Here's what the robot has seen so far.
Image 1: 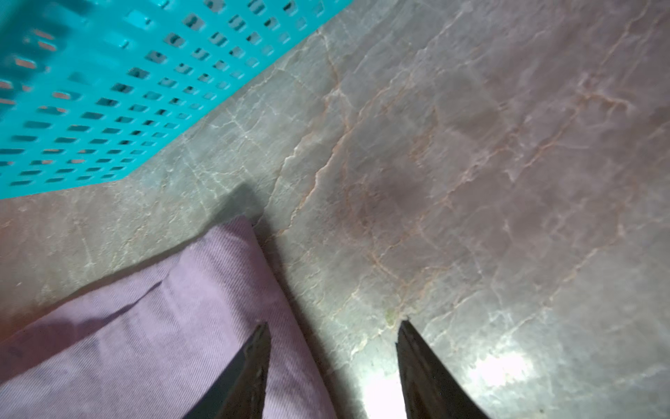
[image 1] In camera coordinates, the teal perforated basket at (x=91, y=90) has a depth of 9 centimetres.
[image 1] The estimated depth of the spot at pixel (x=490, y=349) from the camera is 11 centimetres.
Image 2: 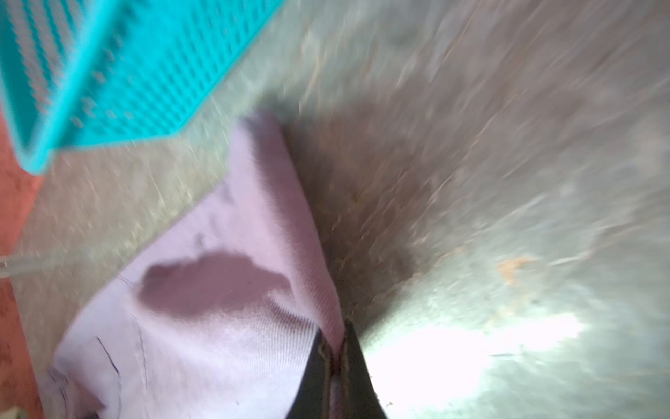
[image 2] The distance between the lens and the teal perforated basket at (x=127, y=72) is 15 centimetres.
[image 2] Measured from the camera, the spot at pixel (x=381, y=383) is 17 centimetres away.
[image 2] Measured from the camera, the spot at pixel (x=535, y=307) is 13 centimetres away.
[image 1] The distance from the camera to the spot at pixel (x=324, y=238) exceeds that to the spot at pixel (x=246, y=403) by 6 centimetres.
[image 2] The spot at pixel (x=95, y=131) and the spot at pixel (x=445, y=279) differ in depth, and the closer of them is the spot at pixel (x=445, y=279).
